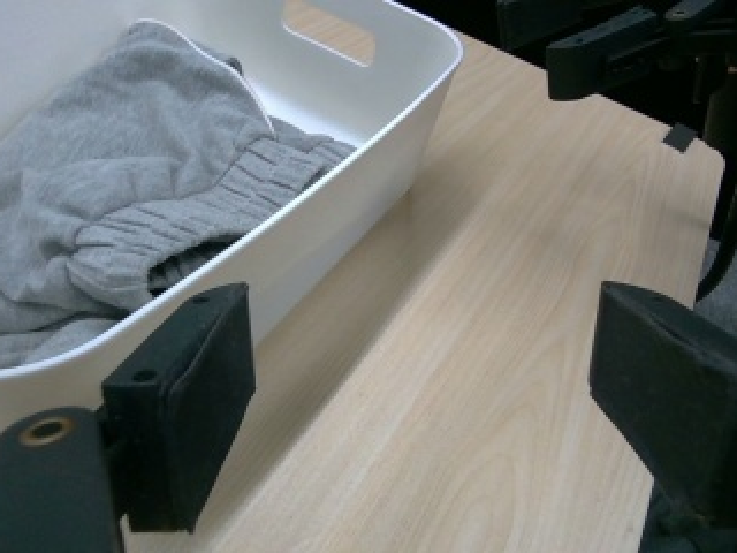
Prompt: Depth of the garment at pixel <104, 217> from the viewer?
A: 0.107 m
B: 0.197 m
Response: B: 0.197 m

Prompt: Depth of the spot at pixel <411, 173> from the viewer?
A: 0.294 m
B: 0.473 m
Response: A: 0.294 m

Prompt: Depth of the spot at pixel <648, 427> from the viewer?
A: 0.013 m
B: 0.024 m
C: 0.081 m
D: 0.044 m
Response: C: 0.081 m

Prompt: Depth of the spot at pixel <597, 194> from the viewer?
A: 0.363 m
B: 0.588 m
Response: A: 0.363 m

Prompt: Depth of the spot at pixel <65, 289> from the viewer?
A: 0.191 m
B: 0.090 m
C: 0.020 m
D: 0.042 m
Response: A: 0.191 m

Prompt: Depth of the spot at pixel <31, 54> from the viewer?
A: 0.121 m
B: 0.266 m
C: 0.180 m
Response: B: 0.266 m

